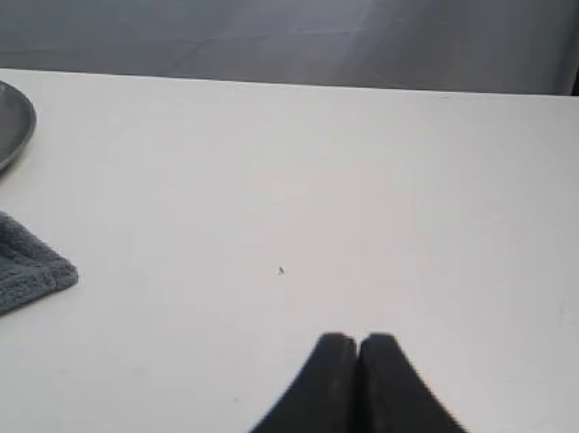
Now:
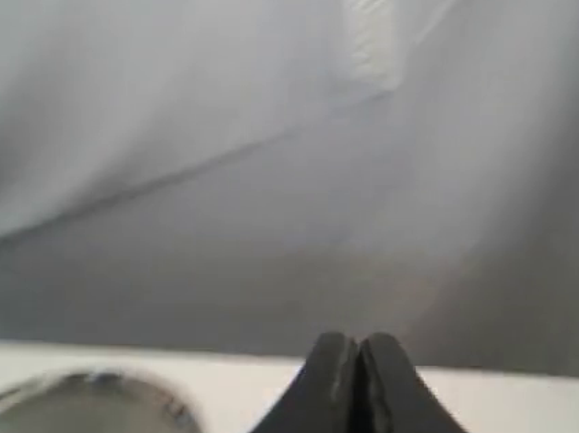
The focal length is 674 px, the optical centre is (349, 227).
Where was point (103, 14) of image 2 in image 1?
out of view
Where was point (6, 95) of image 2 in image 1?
out of view
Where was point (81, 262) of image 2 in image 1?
out of view
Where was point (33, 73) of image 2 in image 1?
out of view
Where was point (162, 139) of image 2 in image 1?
out of view
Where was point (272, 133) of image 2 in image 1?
out of view
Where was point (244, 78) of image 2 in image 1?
out of view
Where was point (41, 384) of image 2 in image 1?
out of view
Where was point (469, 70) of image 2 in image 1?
out of view
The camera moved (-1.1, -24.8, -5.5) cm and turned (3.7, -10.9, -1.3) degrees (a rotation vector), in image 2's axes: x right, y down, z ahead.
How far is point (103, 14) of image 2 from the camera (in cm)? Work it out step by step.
In image 1: out of view, so can't triangulate
Depth ≈ 101.2 cm
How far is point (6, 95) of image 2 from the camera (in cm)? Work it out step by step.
In image 1: out of view, so can't triangulate
Depth ≈ 110.3 cm
